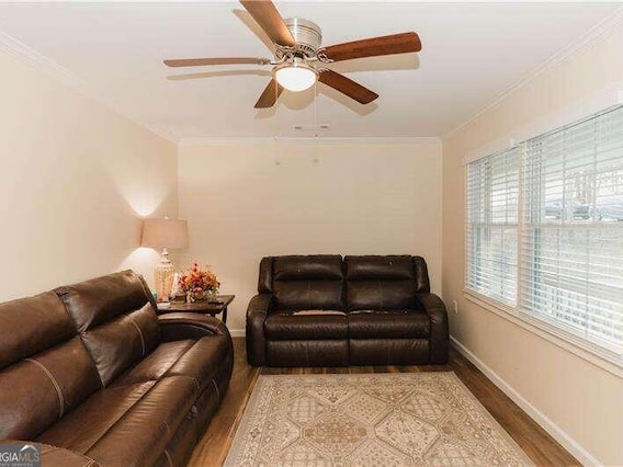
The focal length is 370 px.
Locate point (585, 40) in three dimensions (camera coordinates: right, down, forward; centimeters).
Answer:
(158, -111, 206)

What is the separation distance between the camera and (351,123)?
12.8 feet

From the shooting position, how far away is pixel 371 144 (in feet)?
15.3

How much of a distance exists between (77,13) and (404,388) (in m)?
3.40

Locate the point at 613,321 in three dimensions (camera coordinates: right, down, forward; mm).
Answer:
(1627, 475, 1925)

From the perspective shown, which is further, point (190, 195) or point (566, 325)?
point (190, 195)

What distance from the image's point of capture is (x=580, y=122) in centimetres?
216

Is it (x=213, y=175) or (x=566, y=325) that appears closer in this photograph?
(x=566, y=325)

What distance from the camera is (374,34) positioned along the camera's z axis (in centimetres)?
208

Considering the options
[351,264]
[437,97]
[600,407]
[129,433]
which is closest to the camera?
[129,433]

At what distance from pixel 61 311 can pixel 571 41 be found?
3.40 m

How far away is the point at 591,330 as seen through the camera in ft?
6.85

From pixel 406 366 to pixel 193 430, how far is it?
2.18m

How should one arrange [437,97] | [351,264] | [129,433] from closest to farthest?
[129,433]
[437,97]
[351,264]

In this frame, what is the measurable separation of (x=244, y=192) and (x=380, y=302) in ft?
7.15

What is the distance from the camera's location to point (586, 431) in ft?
6.91

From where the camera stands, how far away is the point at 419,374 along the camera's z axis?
3427 mm

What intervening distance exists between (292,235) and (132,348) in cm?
247

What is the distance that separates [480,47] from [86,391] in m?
3.07

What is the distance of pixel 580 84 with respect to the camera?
216 cm

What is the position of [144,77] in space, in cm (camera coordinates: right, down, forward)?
(-123, -115, 275)

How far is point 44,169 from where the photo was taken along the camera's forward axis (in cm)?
247

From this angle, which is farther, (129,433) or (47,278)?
(47,278)
